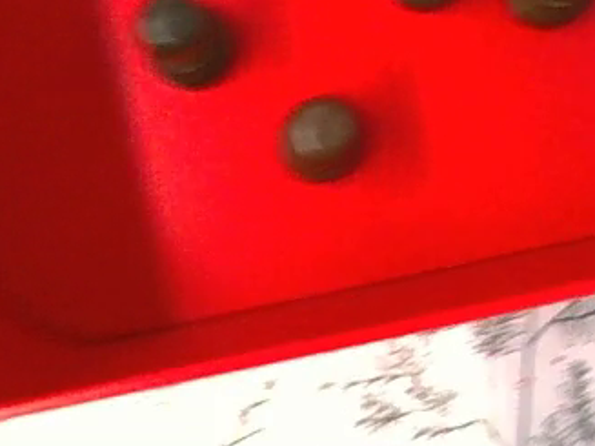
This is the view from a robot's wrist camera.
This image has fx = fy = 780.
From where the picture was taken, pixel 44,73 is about 15.3 cm away.
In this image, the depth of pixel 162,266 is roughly 15.5 cm.
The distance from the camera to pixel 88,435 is 15.9 cm.
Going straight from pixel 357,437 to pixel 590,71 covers 8.7 cm.
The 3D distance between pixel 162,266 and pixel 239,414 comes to 3.4 cm.
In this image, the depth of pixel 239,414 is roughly 15.8 cm.
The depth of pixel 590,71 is 15.0 cm.
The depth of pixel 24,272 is 15.5 cm.
